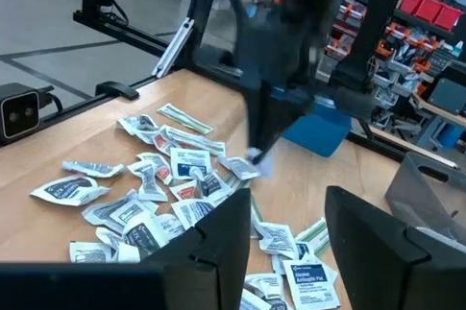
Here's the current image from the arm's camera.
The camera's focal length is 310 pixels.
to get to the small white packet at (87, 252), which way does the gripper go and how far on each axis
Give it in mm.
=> left by 146 mm, down by 110 mm and forward by 104 mm
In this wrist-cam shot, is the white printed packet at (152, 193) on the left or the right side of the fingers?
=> left
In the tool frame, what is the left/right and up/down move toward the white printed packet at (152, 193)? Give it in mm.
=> left by 122 mm and down by 106 mm
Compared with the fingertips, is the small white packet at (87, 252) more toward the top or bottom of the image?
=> bottom
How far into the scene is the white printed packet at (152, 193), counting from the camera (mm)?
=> 327 mm
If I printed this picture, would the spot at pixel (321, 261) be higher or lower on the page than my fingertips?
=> lower
